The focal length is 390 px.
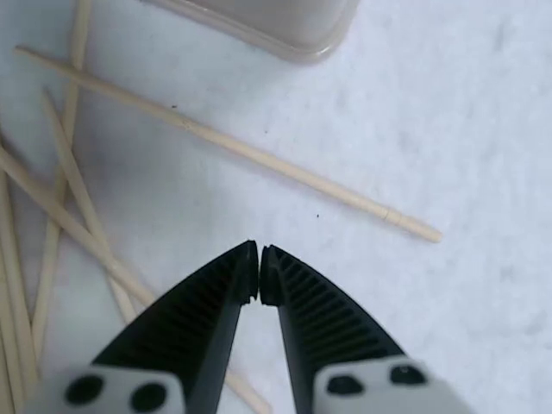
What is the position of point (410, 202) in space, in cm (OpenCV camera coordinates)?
(5.3, -0.2, 16.5)

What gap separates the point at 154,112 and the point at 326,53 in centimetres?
7.7

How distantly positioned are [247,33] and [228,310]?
4.50 inches

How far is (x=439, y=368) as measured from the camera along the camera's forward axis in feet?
0.555

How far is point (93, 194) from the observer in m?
0.171

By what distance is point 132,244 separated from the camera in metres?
0.172

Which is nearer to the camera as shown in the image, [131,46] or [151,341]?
[151,341]

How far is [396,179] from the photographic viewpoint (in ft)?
0.542

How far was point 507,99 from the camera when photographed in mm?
161

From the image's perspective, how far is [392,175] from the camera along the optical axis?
0.165 meters

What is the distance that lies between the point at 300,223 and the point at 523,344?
4.30 inches

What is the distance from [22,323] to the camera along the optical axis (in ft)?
0.574

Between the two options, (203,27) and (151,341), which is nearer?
(151,341)

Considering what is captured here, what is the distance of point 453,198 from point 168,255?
0.410 feet

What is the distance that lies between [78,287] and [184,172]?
2.77 inches

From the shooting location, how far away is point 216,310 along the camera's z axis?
0.098 metres

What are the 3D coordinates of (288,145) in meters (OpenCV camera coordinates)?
(0.001, -0.027, 0.166)

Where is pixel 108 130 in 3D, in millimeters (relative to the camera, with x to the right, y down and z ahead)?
(-77, -33, 169)

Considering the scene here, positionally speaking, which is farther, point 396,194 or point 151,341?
point 396,194

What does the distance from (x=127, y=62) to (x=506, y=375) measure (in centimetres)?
21.2

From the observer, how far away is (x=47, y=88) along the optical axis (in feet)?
0.554
